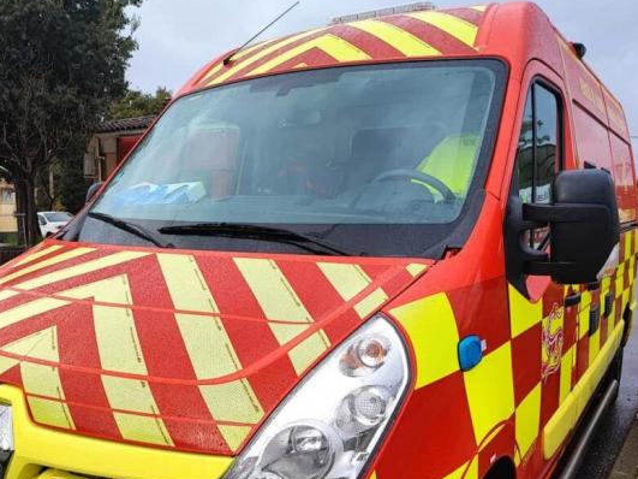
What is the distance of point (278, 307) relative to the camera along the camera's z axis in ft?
5.22

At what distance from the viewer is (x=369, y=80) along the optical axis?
2417 millimetres

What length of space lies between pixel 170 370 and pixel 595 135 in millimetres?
3157

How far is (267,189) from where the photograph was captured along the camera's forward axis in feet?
7.77

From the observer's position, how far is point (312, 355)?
1418mm

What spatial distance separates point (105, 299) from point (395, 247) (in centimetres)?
89

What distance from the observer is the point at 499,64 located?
2.25 meters

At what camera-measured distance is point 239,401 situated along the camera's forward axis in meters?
1.35

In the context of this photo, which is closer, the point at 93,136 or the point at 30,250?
the point at 30,250

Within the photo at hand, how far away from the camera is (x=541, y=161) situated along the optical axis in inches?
97.8

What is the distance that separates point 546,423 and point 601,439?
233cm

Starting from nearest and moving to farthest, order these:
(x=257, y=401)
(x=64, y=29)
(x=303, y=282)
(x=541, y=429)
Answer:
(x=257, y=401)
(x=303, y=282)
(x=541, y=429)
(x=64, y=29)

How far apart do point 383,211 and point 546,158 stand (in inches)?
37.8

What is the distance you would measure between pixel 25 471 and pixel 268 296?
2.37 feet

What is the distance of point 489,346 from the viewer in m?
1.77

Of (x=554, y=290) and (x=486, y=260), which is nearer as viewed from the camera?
(x=486, y=260)

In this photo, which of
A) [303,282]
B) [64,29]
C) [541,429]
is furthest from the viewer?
[64,29]

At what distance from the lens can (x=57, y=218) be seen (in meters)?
23.2

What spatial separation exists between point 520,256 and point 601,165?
2.18 m

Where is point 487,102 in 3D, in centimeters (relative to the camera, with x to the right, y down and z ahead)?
(61, -50, 216)

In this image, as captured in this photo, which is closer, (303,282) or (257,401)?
(257,401)

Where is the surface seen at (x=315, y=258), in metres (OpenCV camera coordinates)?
(-0.01, 0.06, 1.80)

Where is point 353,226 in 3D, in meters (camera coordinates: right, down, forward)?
(0.11, -0.04, 1.93)
